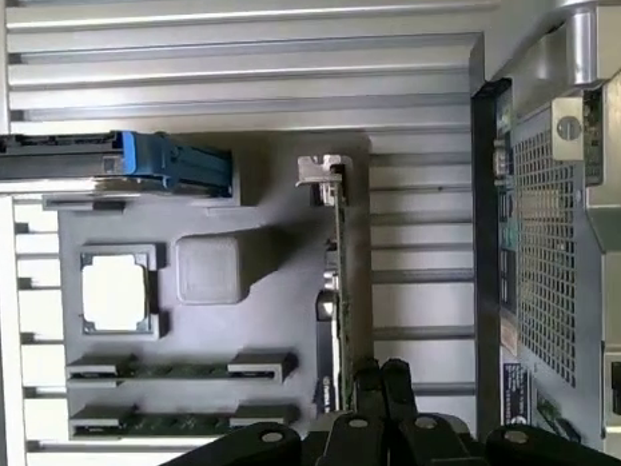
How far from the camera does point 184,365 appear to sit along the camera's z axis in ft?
1.208

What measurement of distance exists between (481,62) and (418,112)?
0.200ft

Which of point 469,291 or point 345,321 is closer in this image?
point 345,321

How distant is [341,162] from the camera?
23.5 centimetres

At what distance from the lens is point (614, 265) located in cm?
18.0

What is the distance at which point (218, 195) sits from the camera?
12.84 inches

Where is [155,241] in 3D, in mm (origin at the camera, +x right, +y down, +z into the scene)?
(-106, 5, 367)

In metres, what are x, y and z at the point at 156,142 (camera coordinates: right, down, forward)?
(-0.061, -0.036, 0.213)

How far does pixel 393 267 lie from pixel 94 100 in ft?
0.791

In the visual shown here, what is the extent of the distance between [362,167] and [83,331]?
8.70 inches

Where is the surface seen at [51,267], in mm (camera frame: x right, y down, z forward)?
(-185, 25, 386)

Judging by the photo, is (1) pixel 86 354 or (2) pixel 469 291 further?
(1) pixel 86 354

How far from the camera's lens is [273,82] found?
0.364 metres

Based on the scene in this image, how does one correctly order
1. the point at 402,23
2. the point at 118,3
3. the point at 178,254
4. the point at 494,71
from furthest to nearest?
the point at 118,3 → the point at 402,23 → the point at 494,71 → the point at 178,254

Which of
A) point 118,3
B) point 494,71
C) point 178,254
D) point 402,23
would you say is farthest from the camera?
point 118,3

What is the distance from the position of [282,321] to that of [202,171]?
0.126 metres

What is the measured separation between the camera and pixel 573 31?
189 millimetres

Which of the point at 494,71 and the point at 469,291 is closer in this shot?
the point at 494,71

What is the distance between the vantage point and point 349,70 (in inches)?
14.08

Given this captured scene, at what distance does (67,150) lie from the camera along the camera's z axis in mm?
216

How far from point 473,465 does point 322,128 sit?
0.295 m

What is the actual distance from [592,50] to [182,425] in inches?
12.70

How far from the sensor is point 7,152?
0.218 m
